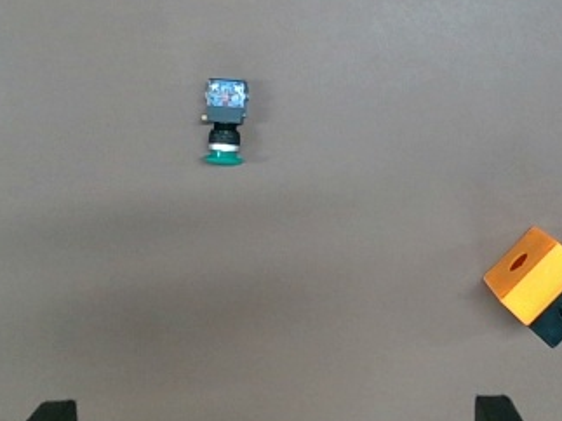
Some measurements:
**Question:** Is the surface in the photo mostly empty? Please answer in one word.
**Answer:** Yes

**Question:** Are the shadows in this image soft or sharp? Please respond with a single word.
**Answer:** Soft

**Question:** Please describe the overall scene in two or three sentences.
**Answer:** The photo shows a plain greyish-beige surface with few objects on it. A small dark device with a green disc-shaped end lies in the upper part of the view, and an orange-yellow block with a hole and a dark portion is partly visible at the right edge. Two dark gripper tips appear along the bottom edge.

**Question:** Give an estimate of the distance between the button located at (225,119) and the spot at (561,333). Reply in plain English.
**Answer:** Between the button located at (225,119) and the spot at (561,333), the distance is 35.3cm.

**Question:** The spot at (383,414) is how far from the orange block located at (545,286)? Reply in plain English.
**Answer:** The 3D distance between the orange block located at (545,286) and the spot at (383,414) comes to 22.0cm.

